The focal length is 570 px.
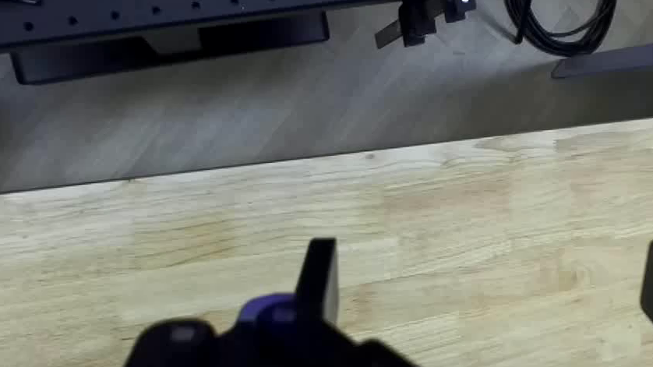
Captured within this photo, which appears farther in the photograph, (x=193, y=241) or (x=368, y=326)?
(x=368, y=326)

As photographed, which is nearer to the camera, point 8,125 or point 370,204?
point 370,204

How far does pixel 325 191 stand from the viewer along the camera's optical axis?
0.585 metres

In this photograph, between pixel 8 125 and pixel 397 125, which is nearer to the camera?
pixel 8 125

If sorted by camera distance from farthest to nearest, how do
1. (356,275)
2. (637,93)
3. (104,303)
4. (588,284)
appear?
(637,93) > (588,284) > (356,275) > (104,303)

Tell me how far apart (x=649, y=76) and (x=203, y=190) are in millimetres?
1470

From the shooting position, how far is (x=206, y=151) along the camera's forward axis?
135.7 centimetres

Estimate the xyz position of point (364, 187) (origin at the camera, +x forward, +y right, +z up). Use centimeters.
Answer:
(59.1, 4.0, -0.4)

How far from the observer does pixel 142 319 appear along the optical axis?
1.860 feet

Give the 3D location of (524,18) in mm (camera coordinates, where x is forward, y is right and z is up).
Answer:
(1465, 522, 436)

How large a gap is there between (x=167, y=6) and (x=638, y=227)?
22.41 inches

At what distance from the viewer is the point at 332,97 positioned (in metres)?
1.402

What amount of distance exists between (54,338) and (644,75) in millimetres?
1594

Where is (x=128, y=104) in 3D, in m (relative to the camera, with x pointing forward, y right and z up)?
(1.316, -0.430, 0.175)

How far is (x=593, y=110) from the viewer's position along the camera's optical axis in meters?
1.533

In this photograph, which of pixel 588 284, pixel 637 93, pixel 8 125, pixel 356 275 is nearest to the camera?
pixel 356 275

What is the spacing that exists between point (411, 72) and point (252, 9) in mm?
952

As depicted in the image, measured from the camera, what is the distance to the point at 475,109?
1.473 m

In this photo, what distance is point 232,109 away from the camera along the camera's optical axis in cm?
136.0

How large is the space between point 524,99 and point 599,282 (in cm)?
93.4

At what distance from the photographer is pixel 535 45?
1485 mm

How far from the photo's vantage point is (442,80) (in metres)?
1.451

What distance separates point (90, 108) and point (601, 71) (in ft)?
3.921
